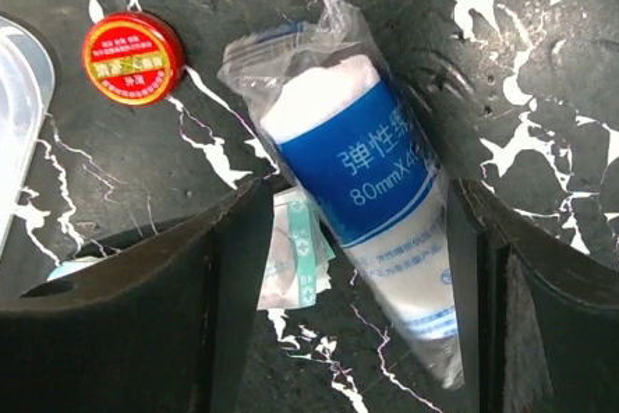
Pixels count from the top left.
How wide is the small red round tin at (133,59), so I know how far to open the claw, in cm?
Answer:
2.7 cm
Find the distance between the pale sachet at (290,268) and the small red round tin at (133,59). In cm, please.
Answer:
7.3 cm
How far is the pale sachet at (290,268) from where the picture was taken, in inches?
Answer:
6.4 in
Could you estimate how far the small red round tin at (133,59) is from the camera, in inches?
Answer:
5.8 in
